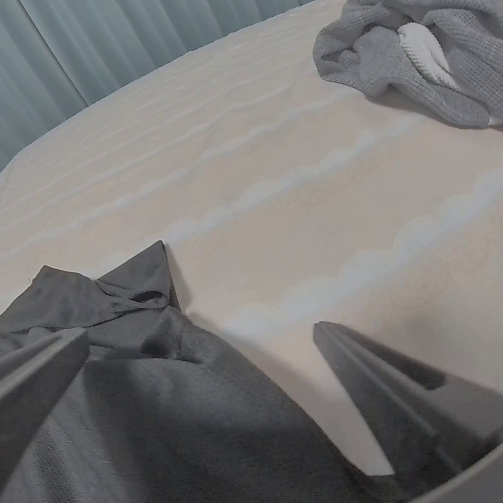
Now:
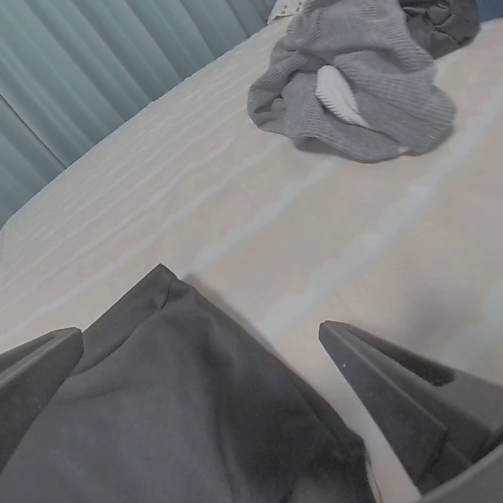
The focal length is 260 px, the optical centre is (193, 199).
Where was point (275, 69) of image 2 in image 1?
[353, 16]
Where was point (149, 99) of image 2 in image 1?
[187, 48]
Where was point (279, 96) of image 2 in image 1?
[350, 48]
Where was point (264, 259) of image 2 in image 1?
[335, 205]
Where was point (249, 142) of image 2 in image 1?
[310, 89]
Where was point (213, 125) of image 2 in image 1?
[263, 72]
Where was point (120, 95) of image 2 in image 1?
[157, 41]
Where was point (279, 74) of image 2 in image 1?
[357, 22]
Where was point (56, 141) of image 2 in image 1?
[83, 78]
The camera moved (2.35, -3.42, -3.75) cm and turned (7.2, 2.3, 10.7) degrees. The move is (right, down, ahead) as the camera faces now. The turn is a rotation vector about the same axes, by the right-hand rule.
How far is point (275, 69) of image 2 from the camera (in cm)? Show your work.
Same point in image 1: (353, 16)
Lens distortion: too large to triangulate
Depth: about 26.3 cm
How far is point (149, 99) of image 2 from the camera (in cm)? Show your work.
Same point in image 1: (187, 48)
Lens distortion: too large to triangulate
Depth: about 126.8 cm
